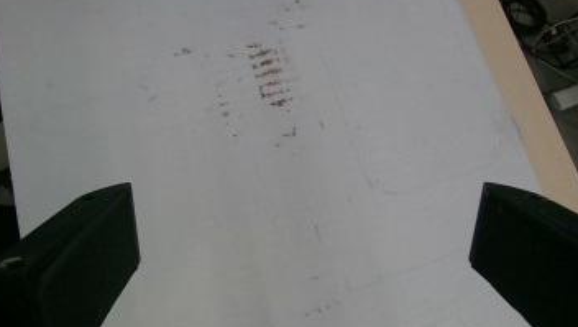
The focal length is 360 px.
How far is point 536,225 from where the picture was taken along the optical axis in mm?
77

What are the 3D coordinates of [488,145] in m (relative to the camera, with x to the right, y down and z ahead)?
(0.221, -0.020, 0.406)

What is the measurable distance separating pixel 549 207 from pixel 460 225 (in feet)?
1.038

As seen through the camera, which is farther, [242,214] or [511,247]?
[242,214]

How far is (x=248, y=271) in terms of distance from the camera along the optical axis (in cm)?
30.5

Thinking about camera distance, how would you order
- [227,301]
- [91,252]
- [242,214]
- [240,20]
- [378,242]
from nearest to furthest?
[91,252]
[227,301]
[242,214]
[378,242]
[240,20]

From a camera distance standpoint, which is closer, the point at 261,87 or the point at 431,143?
the point at 261,87

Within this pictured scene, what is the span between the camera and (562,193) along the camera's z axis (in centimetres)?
41.6

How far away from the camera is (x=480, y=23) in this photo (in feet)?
1.525

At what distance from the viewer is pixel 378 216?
34.9 cm

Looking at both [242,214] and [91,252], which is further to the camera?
[242,214]

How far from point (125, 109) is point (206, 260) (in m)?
0.154

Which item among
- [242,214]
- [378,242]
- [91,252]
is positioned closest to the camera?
[91,252]

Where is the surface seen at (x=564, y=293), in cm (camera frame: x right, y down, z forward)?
(5.4, 2.5, 7.1)

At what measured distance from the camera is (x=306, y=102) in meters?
0.364

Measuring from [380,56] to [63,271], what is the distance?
0.394m

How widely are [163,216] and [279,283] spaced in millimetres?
117

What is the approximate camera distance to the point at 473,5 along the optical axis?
47.4cm

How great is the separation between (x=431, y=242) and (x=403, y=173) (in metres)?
0.073

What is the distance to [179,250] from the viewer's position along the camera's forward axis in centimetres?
29.5

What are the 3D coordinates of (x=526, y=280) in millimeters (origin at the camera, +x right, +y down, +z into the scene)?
(53, 26, 80)

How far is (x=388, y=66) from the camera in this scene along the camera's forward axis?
40.1cm

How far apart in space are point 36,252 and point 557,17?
1.988 m
